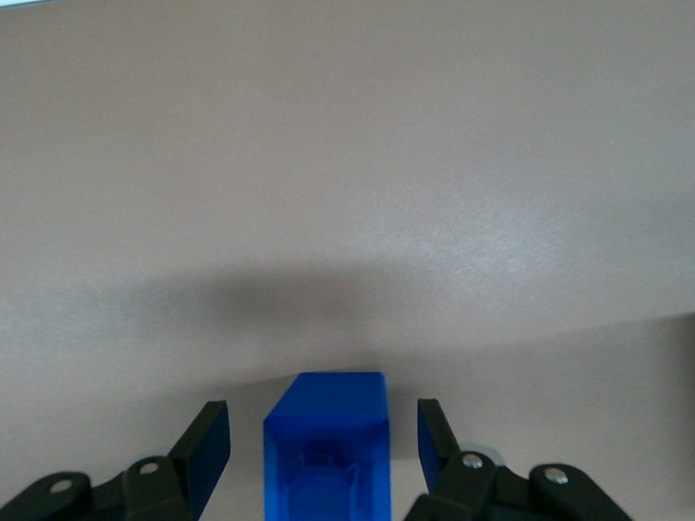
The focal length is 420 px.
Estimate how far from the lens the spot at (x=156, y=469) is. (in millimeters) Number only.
102
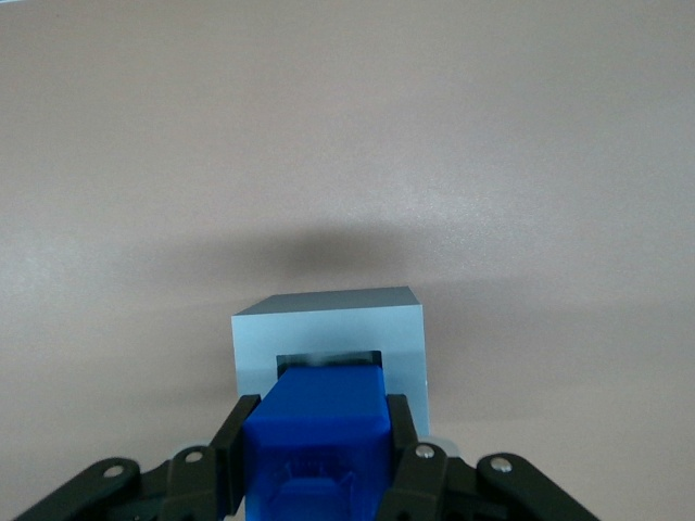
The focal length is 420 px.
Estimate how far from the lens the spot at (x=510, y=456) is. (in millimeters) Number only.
100
